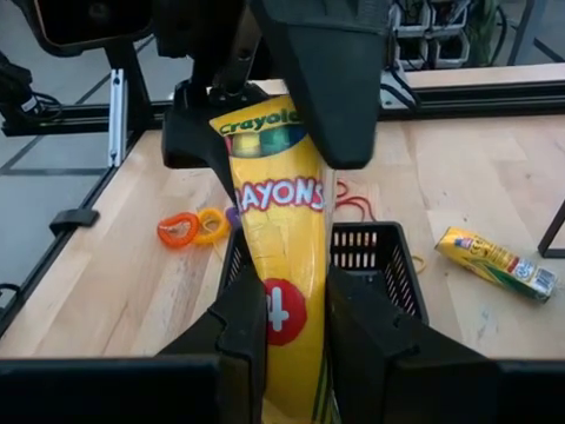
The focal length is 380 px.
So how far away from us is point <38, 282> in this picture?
39.7 cm.
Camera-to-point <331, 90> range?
9.2 cm.
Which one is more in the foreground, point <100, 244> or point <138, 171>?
Point <100, 244>.
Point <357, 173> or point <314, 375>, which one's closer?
Point <314, 375>.
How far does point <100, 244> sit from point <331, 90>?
41.8 cm.
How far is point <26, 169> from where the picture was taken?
212.3 cm.
